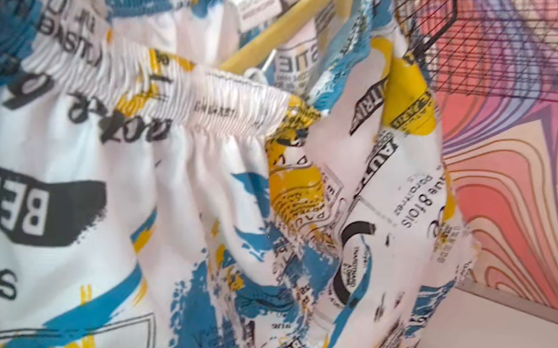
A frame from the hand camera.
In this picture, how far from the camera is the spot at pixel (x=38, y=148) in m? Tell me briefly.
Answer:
About 0.145 m.
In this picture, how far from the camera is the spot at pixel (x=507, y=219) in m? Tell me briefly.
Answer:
About 0.584 m.
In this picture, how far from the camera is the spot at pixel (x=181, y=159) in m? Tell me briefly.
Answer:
About 0.182 m.
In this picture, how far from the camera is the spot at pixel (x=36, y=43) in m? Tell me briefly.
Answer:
About 0.139 m.
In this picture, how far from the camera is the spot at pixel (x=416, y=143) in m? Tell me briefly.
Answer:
About 0.320 m.
